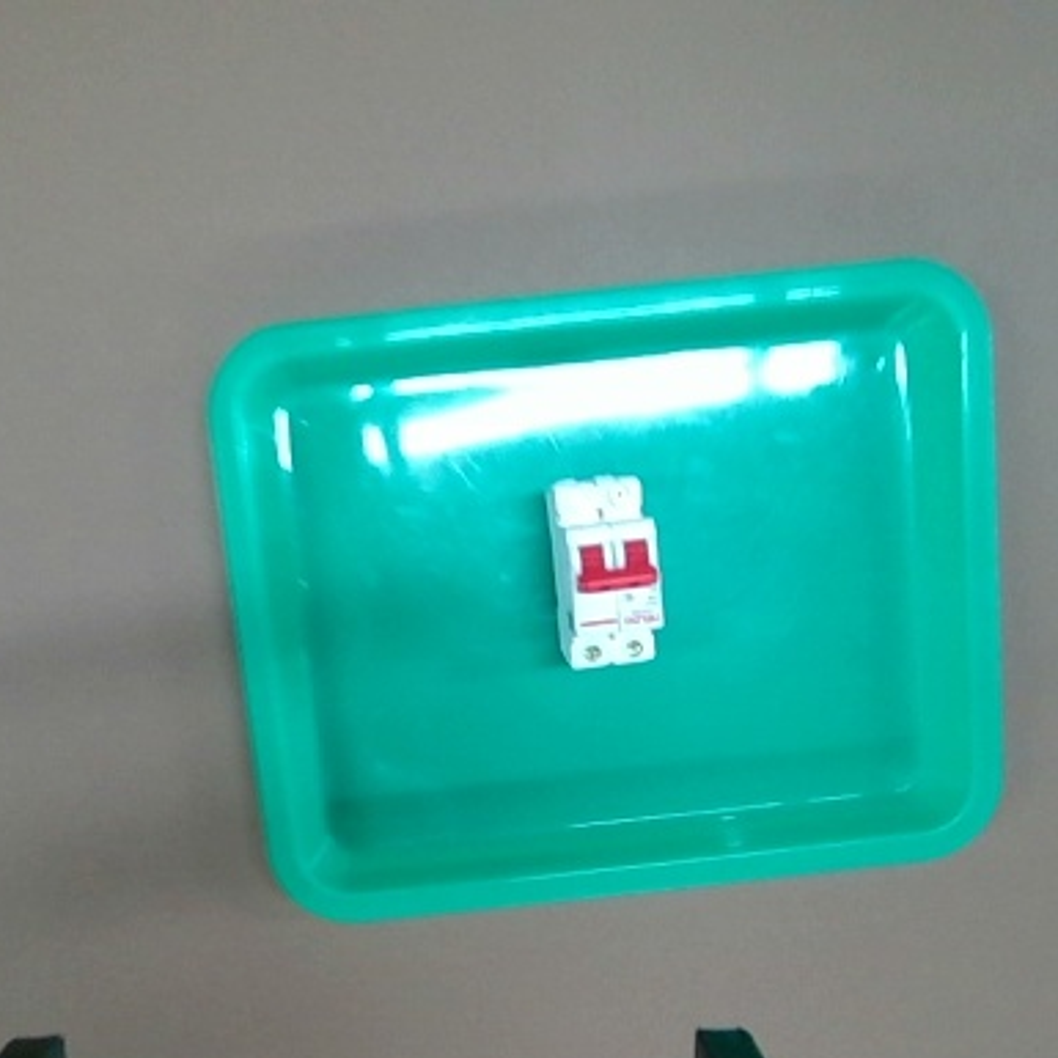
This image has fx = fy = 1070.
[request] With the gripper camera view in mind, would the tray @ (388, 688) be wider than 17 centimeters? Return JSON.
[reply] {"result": true}
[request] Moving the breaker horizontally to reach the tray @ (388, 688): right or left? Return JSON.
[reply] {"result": "left"}
